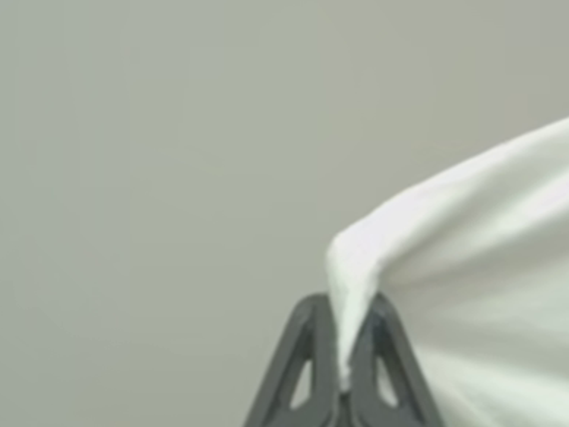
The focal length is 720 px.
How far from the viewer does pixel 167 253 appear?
1.830ft

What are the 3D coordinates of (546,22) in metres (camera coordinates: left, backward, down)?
(-0.191, -0.525, -0.140)

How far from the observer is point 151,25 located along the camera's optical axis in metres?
0.510

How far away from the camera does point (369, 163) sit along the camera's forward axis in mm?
546

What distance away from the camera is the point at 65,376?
1.894 ft

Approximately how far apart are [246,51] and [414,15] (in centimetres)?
12.3

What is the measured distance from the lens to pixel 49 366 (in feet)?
1.887

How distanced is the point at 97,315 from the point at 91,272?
0.116 feet

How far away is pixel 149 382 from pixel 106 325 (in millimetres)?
60

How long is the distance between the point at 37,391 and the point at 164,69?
0.916 ft

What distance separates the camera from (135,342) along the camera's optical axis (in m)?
0.573

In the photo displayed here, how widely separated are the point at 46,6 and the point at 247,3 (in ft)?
0.449

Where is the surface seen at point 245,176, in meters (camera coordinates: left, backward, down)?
(0.030, -0.544, -0.028)

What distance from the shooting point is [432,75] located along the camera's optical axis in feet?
1.743

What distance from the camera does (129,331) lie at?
1.872 feet

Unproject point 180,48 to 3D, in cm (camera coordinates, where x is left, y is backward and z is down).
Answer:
(7.3, -51.7, -11.5)

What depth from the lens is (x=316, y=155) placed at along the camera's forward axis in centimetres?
54.2

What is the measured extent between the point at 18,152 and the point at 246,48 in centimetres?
18.2
